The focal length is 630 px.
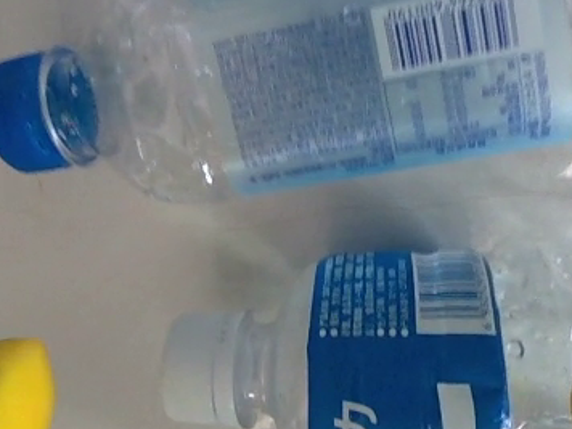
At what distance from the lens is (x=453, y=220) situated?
194 millimetres

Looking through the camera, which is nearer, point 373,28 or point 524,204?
point 373,28

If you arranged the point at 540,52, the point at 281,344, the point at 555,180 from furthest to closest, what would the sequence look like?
the point at 555,180, the point at 281,344, the point at 540,52

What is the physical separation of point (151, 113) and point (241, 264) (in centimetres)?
7.9

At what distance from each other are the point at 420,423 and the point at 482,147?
63 millimetres

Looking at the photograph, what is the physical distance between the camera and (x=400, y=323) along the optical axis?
15.1cm

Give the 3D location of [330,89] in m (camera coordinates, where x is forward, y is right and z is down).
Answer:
(0.129, 0.009, -0.026)

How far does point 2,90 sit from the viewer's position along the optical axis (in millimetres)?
156

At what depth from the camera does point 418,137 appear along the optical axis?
131 mm

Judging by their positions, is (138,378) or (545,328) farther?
(138,378)

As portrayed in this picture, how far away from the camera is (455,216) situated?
0.634 feet

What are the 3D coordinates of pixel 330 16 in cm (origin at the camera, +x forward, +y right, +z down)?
(12.4, 0.9, -4.0)

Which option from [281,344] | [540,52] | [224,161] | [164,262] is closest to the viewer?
[540,52]

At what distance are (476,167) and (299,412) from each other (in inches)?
3.42

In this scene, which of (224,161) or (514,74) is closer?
(514,74)

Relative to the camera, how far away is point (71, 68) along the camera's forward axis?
0.157m

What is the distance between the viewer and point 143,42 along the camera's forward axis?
0.134 m

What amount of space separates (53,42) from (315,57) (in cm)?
10.2

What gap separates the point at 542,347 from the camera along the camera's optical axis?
0.673 ft

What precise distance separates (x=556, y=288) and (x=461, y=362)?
0.228 feet

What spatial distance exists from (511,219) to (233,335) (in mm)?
90

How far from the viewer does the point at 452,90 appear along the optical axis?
125 mm

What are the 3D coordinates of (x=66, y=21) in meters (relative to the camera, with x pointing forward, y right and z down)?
(0.188, -0.067, -0.059)
